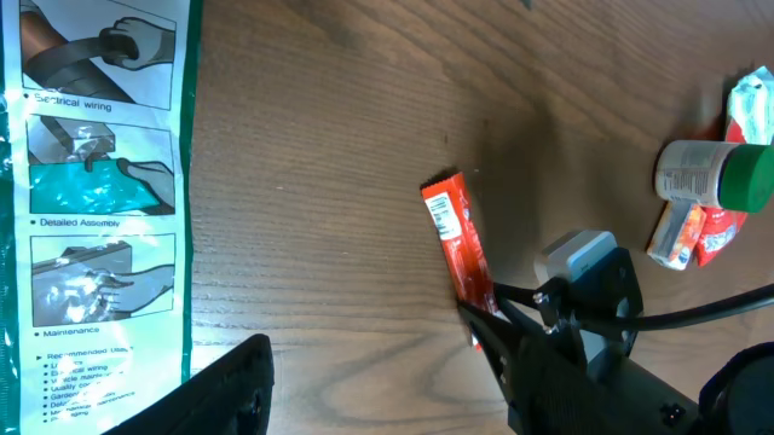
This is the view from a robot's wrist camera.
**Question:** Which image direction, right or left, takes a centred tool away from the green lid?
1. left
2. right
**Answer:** 1.

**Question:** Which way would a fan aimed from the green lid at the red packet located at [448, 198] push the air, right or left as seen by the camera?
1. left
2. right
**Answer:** 1.

